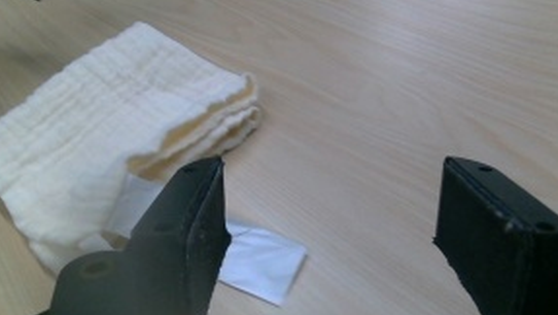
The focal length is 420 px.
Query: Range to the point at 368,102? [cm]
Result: It's roughly 25.1 cm from the lens.
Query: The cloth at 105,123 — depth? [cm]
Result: I'd say 25.4 cm.
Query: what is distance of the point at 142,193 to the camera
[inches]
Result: It's 8.4 in away.
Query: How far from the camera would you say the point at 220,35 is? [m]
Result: Its depth is about 0.332 m.
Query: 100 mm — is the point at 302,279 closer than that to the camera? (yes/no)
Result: No.
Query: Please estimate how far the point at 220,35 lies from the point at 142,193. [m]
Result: Best guess: 0.165 m.
